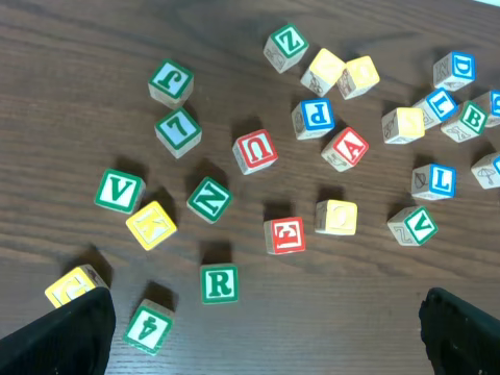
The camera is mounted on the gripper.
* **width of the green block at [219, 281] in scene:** 3 cm
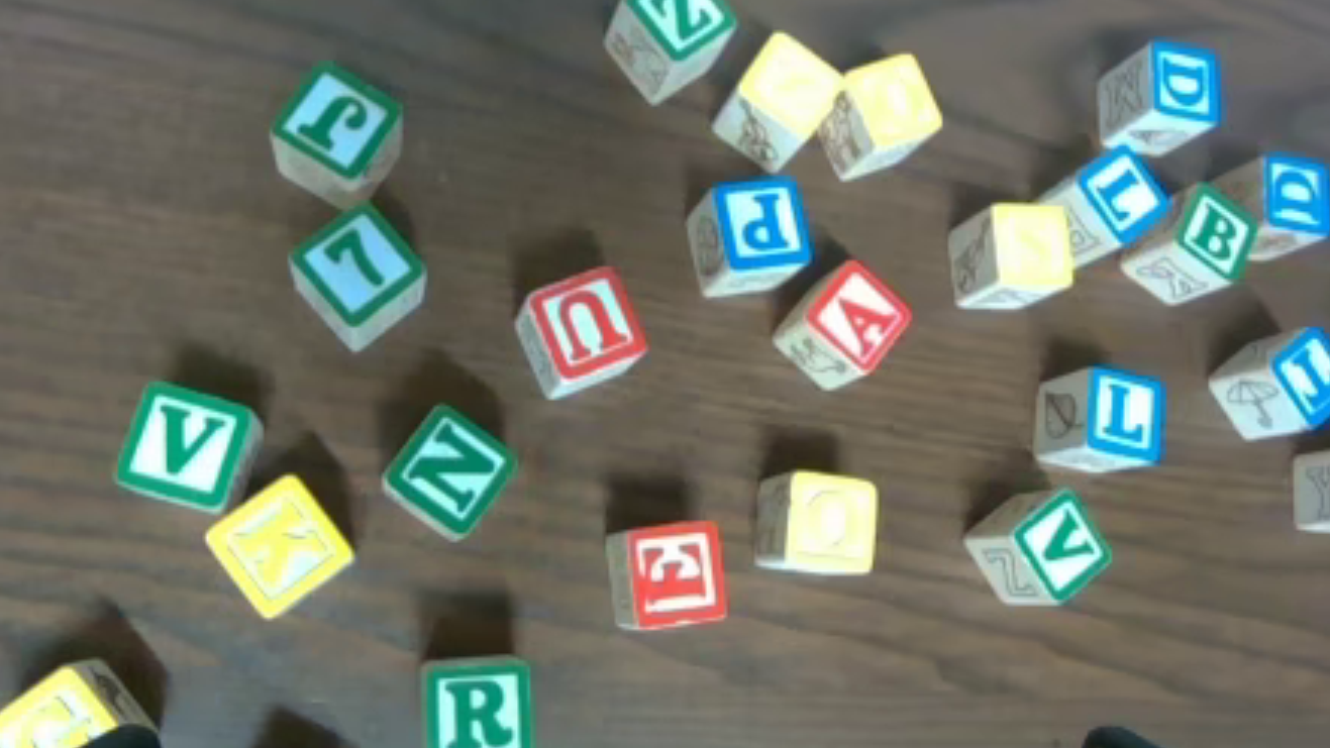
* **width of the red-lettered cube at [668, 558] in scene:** 3 cm
